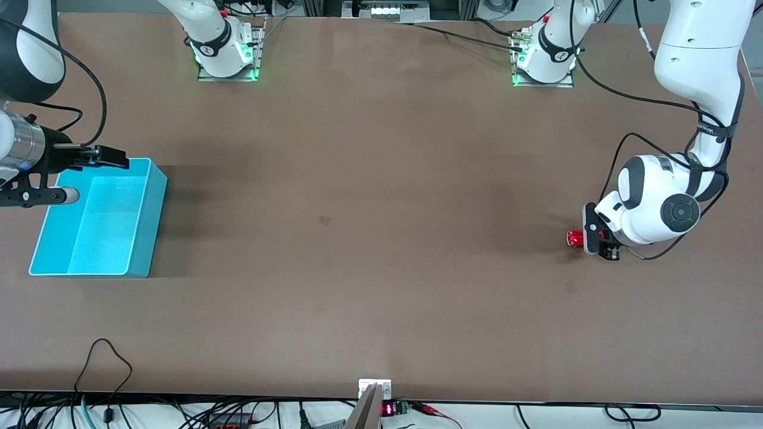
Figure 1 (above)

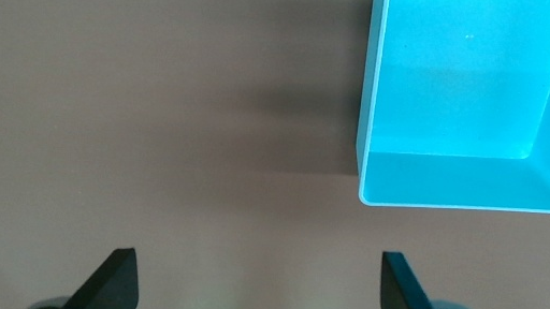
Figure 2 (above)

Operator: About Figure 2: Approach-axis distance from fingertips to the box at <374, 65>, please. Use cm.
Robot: about 23.8 cm
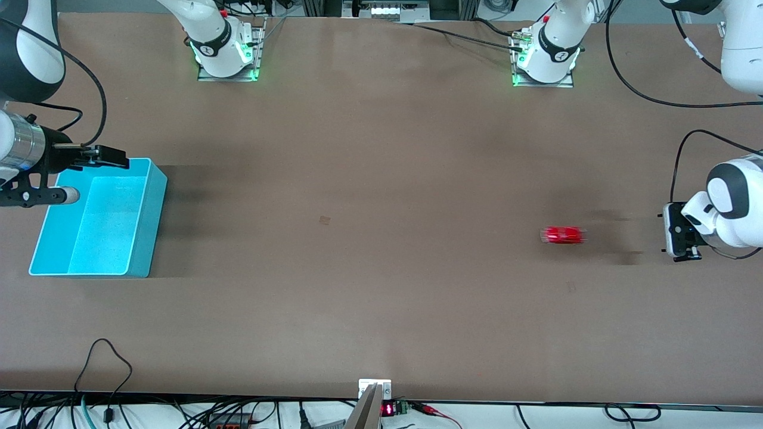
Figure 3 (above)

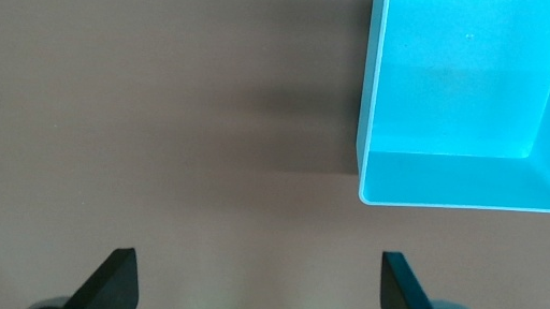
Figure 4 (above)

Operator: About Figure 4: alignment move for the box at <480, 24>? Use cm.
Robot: 22.4 cm to the right, 12.1 cm up
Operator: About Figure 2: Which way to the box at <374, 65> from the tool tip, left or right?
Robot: right
